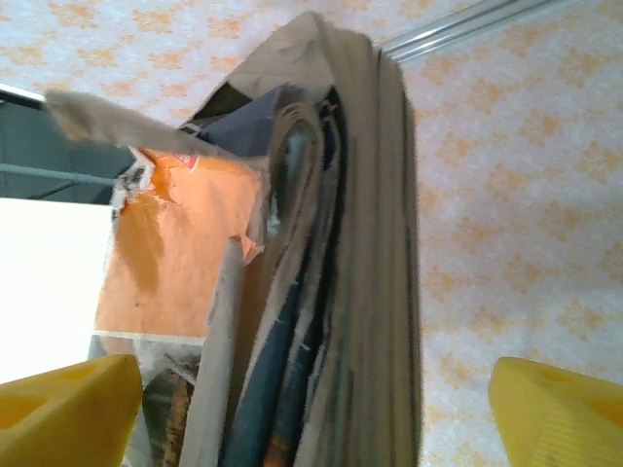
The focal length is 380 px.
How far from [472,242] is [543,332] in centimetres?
16.4

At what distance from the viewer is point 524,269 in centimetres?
57.0

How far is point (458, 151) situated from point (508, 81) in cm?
12.6

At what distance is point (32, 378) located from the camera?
7.6 centimetres

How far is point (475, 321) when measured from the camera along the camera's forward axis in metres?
0.601

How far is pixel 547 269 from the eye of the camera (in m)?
0.556

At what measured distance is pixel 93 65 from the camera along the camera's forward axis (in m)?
0.584

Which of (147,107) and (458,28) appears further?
(147,107)

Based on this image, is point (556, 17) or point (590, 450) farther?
point (556, 17)

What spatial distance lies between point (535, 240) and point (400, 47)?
383 mm

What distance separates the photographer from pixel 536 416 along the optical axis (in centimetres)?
7.6

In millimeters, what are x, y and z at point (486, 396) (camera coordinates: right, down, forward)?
(268, 261, 592)

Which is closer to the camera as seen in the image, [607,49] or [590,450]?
[590,450]

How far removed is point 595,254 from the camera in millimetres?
530

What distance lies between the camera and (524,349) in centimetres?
56.8

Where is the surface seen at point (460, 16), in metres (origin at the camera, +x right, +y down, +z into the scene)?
(0.228, -0.335, 0.590)

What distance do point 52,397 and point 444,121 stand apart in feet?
2.136
